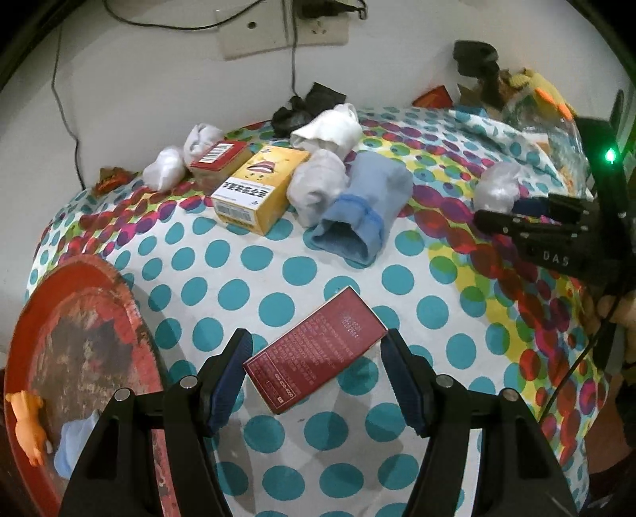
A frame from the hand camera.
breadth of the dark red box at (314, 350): 28 millimetres
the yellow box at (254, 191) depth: 182 millimetres
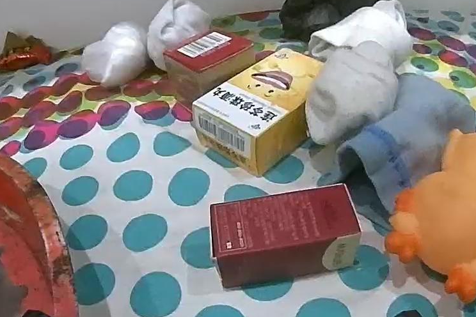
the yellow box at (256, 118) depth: 208 millimetres
